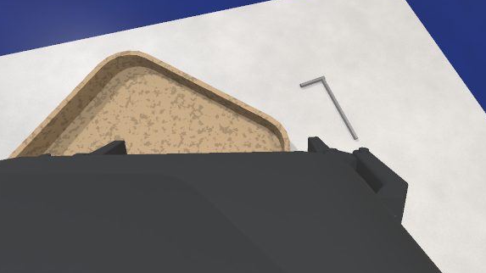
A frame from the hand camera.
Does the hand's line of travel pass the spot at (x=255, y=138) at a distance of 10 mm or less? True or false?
False

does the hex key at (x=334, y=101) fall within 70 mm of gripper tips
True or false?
False

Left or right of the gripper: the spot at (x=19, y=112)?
Left

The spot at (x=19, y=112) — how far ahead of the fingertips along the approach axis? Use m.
About 0.03 m

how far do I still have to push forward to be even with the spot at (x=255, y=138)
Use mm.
About 25 mm

